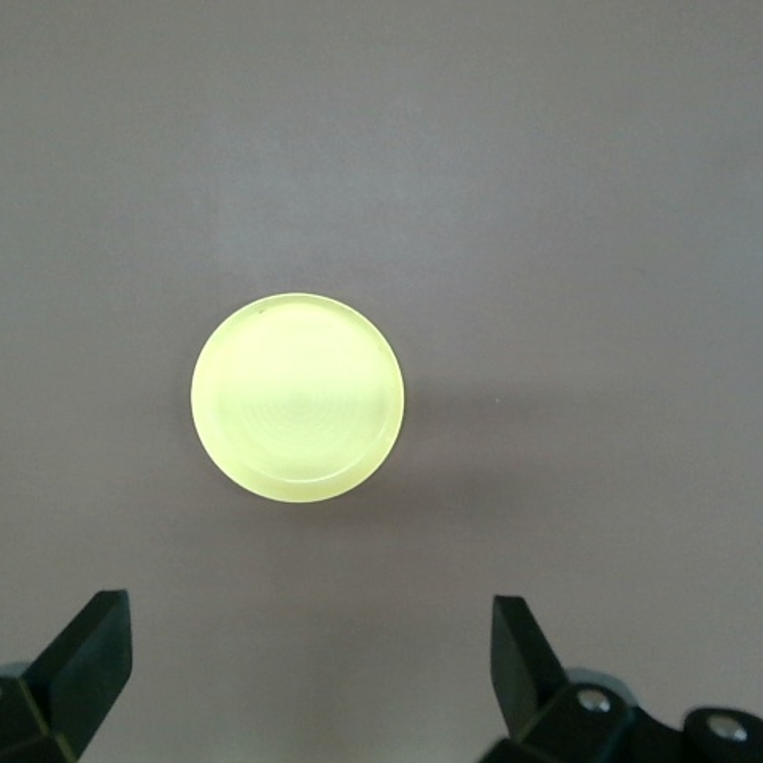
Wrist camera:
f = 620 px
The side offset from the fingertips to the yellow plate seen at (298, 380) works out to 1.5 inches to the left.
In the gripper's forward direction, the gap from the tips to the yellow plate seen at (298, 380) measures 15.4 inches.
To aim directly at the yellow plate seen at (298, 380), the end effector must shift, in its own camera frame, up.
